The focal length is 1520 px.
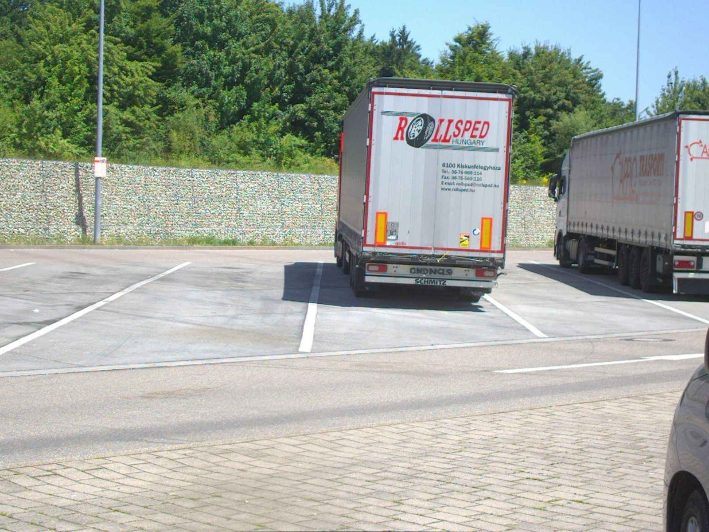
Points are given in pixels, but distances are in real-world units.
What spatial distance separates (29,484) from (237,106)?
49160 millimetres

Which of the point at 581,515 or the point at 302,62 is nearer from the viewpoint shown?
the point at 581,515

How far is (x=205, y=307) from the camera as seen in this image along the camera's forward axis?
25.3 meters

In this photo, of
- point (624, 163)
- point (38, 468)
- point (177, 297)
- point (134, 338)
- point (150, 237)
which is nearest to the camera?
point (38, 468)

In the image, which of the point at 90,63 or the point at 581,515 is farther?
the point at 90,63

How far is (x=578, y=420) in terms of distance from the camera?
11.2m

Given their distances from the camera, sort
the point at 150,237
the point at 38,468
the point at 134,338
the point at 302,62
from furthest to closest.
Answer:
the point at 302,62, the point at 150,237, the point at 134,338, the point at 38,468

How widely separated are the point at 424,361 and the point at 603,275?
2421 centimetres

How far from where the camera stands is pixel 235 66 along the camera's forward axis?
57.0 meters

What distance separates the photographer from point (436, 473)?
8.76m

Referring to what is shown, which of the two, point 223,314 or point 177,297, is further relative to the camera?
point 177,297

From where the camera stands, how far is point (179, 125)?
180ft

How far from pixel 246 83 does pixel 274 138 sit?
10.1ft

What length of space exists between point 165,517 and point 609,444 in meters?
3.81

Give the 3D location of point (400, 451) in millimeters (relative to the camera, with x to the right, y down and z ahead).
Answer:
(290, 1157, 9520)

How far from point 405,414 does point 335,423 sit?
88 cm

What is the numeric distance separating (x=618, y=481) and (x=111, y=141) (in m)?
44.6

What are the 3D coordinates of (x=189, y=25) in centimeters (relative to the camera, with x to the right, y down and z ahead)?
(-627, -908, 5767)

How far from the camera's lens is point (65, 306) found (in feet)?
79.4

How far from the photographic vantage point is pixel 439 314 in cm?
2641

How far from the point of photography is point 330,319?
939 inches

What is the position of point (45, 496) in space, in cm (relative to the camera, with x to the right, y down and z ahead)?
(-159, 117, 778)

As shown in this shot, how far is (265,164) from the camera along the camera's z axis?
56.4m
